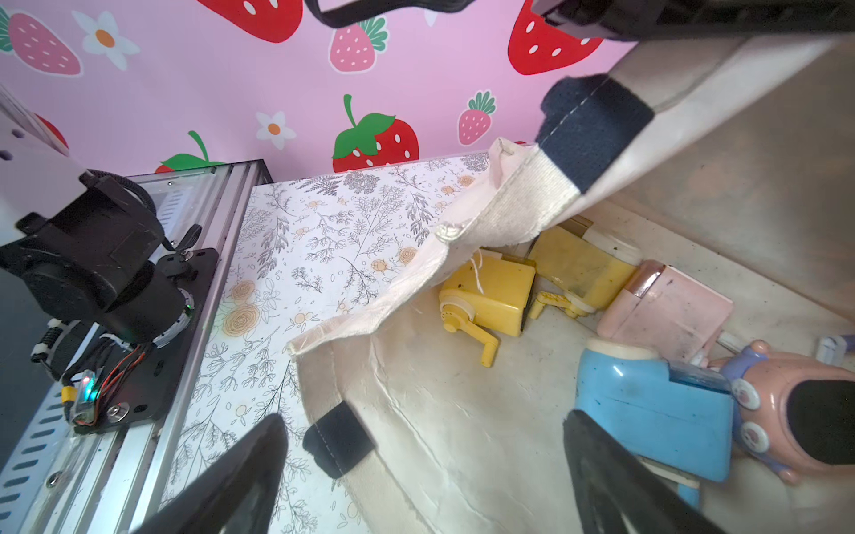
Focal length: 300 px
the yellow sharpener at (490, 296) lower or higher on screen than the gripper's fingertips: higher
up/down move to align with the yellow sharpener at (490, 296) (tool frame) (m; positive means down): 0.062
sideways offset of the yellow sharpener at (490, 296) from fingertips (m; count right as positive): 0.062
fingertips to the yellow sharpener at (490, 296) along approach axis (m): 0.174
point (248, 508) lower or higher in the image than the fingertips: lower
